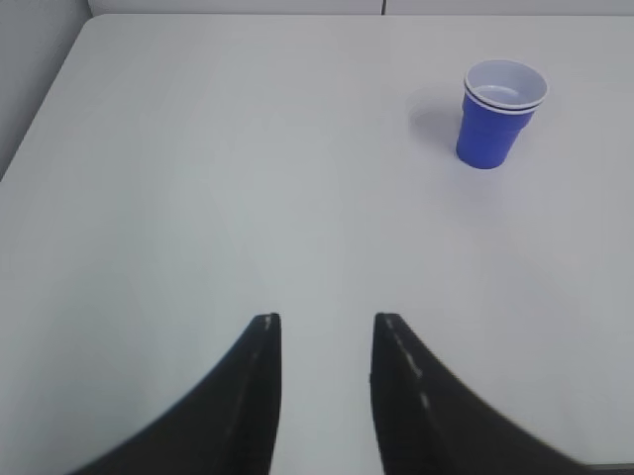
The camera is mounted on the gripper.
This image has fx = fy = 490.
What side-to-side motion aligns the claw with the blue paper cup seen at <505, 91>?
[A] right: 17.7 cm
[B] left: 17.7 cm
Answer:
A
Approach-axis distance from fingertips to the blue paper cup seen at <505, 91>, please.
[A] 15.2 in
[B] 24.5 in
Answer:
A
